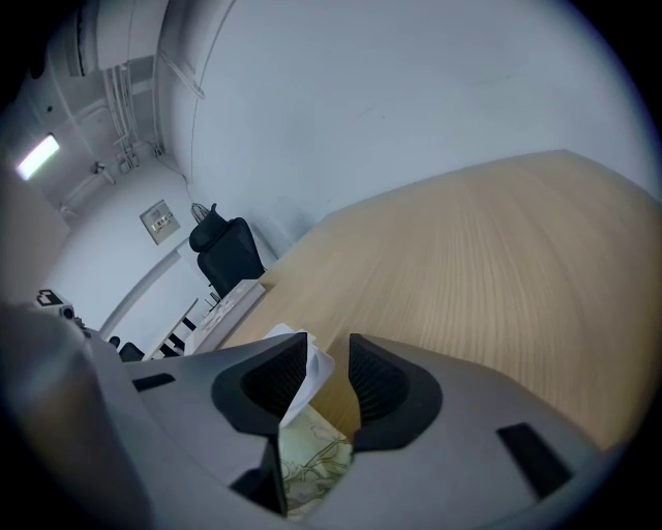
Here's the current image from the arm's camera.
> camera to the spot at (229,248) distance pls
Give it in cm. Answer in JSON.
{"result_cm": 78.8}
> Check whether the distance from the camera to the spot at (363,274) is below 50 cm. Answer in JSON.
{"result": true}
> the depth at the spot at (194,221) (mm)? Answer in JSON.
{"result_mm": 2027}
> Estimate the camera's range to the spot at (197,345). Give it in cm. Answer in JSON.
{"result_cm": 27.4}
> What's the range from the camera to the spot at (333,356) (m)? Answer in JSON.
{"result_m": 0.151}
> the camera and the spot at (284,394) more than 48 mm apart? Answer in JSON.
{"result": true}
